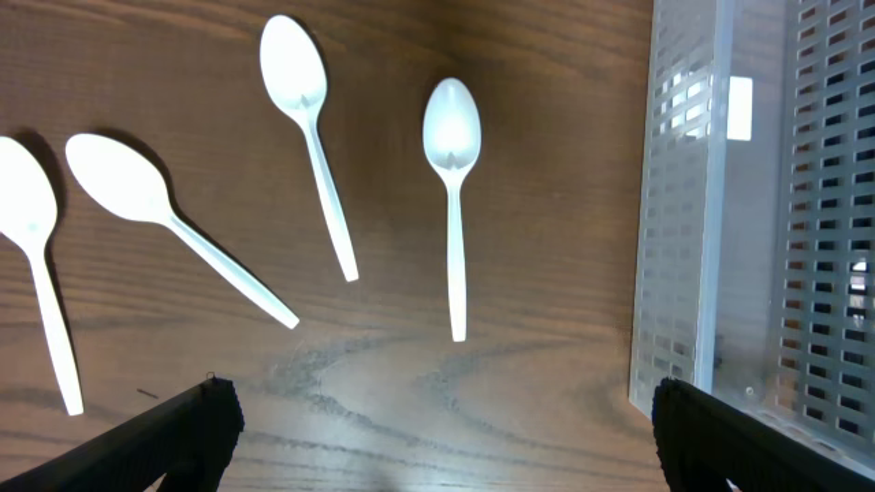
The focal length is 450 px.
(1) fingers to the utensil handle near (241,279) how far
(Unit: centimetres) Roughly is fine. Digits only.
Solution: 22
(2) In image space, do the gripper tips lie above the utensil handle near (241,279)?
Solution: No.
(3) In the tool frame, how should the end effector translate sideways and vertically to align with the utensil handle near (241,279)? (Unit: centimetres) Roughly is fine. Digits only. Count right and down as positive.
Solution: [-13, 7]
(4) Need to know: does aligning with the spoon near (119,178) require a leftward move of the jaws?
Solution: Yes.
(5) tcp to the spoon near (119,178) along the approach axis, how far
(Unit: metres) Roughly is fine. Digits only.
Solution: 0.19
